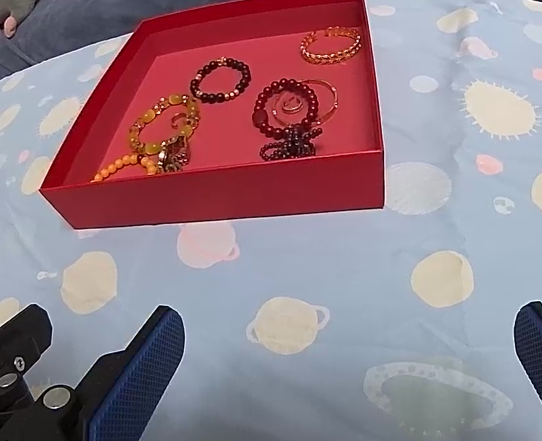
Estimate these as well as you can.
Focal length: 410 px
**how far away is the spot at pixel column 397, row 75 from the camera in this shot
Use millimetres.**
328 millimetres

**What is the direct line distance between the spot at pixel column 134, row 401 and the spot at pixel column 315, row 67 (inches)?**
13.3 inches

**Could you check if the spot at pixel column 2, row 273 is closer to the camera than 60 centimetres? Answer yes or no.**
Yes

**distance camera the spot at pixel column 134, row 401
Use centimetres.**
7.8 centimetres

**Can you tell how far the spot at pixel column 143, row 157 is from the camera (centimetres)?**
32.6 centimetres

